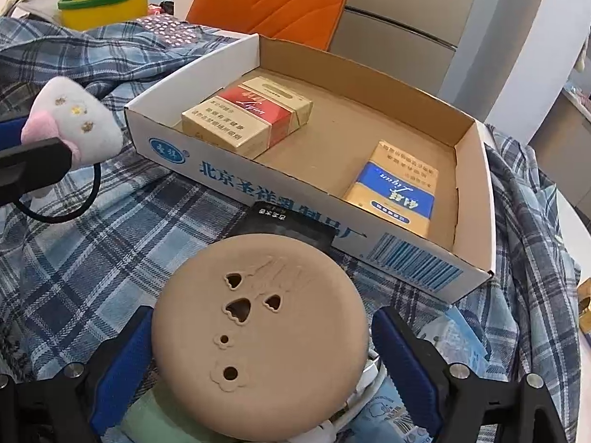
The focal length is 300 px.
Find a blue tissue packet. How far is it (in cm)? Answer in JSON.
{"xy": [402, 423], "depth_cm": 8.8}
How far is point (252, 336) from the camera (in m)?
0.10
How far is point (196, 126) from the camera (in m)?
0.19
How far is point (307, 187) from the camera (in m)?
0.14
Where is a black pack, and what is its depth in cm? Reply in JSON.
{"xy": [291, 226], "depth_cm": 15.0}
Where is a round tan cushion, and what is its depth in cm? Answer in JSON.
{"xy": [262, 336], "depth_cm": 9.6}
